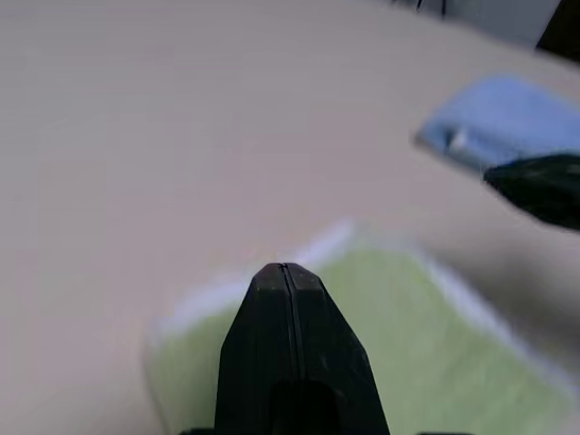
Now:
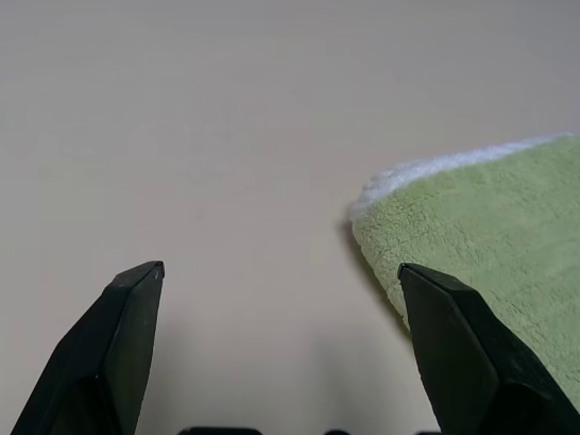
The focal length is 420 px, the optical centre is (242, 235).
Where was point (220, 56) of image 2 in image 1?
[36, 120]
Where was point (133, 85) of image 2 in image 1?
out of view
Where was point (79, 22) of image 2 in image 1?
out of view
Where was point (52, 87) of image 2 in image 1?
out of view
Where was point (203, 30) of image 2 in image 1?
[20, 88]
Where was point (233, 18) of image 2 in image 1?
[57, 70]
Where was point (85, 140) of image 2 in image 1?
out of view
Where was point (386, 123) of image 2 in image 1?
[206, 182]
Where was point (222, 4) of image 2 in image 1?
[46, 53]
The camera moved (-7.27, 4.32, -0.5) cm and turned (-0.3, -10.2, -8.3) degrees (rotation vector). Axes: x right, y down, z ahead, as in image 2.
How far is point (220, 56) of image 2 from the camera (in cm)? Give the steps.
In image 1: (36, 120)
Lens distortion: small
Without the rotation = (36, 120) rotated by (0.3, 10.2, 8.3) degrees = (139, 103)
Disparity in x = 139 - 220 = -81 px
Pixels from centre = 139 - 242 = -103 px
Depth = (focal length · move right - pixels from centre · move ahead) / disparity = (420 · (-7.27) - (-103) · (-0.5)) / (-81) = (-3053.4 - 51.5) / (-81) = -3104.9 / (-81) = 38.3 cm
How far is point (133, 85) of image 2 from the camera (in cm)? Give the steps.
In image 1: out of view, so can't triangulate
Estimated depth ≈ 33.1 cm
